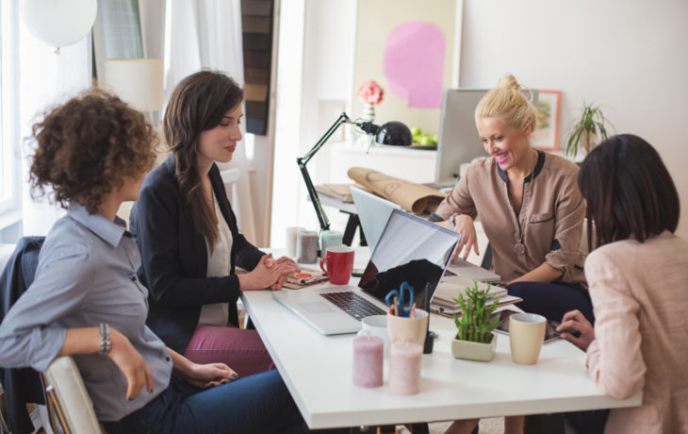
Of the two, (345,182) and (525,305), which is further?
(345,182)

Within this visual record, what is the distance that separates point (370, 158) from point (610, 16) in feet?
6.90

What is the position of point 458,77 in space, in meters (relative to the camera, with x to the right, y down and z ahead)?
(0.88, -1.06, 5.23)

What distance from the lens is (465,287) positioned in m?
1.87

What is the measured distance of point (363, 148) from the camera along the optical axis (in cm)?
504

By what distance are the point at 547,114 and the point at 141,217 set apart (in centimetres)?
400

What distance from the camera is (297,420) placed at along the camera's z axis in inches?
63.9

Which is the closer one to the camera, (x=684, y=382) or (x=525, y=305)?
(x=684, y=382)

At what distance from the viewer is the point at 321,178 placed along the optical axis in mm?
5555

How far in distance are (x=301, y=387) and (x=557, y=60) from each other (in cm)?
454

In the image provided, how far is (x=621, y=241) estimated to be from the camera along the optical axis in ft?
4.54

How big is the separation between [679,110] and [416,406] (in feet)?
15.9

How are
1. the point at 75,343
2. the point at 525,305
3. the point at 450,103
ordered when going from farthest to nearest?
the point at 450,103, the point at 525,305, the point at 75,343

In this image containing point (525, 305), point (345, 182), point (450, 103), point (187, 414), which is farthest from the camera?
point (345, 182)

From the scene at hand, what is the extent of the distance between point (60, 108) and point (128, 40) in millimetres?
2286

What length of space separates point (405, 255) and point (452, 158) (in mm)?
1489

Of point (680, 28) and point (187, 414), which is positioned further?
point (680, 28)

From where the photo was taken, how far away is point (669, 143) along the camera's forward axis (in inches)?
207

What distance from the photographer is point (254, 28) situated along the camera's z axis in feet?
14.9

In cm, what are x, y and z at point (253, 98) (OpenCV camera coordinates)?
(-61, -80, 461)

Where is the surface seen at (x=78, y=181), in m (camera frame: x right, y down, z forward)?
(-0.51, -0.07, 1.31)

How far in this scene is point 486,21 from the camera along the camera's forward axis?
5195mm

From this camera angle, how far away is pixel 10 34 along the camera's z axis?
2734 millimetres
